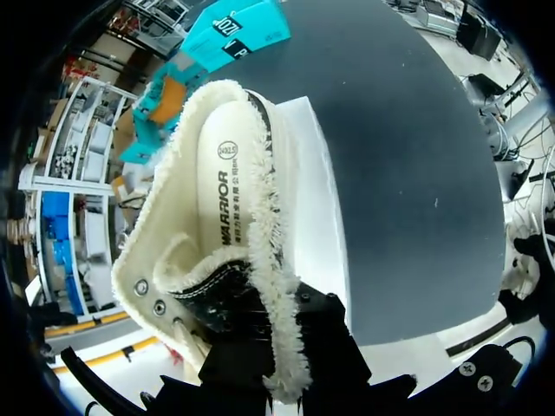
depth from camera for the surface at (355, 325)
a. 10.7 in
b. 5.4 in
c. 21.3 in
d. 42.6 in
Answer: a
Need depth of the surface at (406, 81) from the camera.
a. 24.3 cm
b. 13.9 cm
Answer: a
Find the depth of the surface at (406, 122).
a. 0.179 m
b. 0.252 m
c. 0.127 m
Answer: b
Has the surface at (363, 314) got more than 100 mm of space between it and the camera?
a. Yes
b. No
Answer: a
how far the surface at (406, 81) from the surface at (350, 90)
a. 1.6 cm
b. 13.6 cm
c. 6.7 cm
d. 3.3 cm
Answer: b
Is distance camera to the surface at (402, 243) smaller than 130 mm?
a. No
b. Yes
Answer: a
